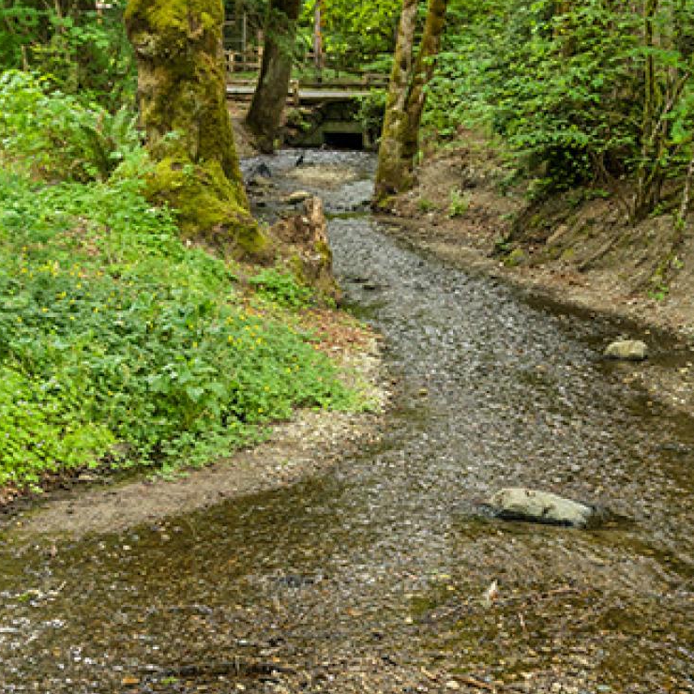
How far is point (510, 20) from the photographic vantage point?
17453 mm

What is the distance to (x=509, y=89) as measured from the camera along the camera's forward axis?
13.7 meters

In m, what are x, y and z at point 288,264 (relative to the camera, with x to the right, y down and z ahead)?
(-0.79, -1.10, 10.64)

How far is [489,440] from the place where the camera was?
292 inches

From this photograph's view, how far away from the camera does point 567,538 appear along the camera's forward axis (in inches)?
219

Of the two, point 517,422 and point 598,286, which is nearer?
point 517,422

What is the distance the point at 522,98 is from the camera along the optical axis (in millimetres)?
14348

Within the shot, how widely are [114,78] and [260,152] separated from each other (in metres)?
11.2

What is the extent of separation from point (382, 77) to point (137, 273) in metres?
28.8

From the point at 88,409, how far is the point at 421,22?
2459 cm

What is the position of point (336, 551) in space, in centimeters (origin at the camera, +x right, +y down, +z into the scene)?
(-7, 139, 534)

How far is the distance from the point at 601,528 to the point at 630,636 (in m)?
1.36

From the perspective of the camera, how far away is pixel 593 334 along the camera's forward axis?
422 inches

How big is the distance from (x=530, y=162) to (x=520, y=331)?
19.0ft

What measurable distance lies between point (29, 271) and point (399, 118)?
13770 mm

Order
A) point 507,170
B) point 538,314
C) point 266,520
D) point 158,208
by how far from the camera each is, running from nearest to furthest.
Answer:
point 266,520 → point 158,208 → point 538,314 → point 507,170

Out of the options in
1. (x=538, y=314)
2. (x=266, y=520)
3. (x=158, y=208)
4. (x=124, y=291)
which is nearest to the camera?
(x=266, y=520)

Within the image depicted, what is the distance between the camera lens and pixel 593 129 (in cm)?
1313

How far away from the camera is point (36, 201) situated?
27.0ft

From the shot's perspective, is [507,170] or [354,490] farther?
[507,170]

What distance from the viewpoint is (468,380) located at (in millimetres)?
9012

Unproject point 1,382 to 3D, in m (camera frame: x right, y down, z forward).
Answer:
(-2.58, 0.26, 5.92)

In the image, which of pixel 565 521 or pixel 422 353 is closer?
pixel 565 521
